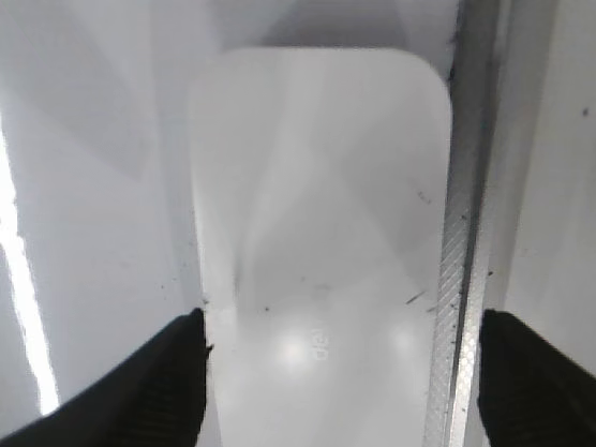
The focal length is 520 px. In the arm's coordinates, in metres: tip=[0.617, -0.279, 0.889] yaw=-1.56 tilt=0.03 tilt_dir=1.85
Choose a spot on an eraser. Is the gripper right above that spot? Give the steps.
Eraser: at (322, 291)
Spot straight below the gripper: (340, 310)
Error right in the picture ≈ -0.005 m
Error up in the picture ≈ 0.005 m
Picture right, in the arm's axes = (cos(yaw), sin(yaw)) = (cos(-1.56), sin(-1.56)) = (0.011, -1.000)
Picture up, in the arm's axes = (-sin(yaw), cos(yaw)) = (1.000, 0.011)
Move = error right × picture right + error up × picture up = -0.005 × (0.011, -1.000) + 0.005 × (1.000, 0.011) = (0.005, 0.005) m
Goal = tip + move = (0.617, -0.279) + (0.005, 0.005) = (0.622, -0.274) m
Distance to move = √(0.005² + 0.005²) = 0.007 m
Lined up (within 0.02 m)? 0.007 < 0.02, so yes
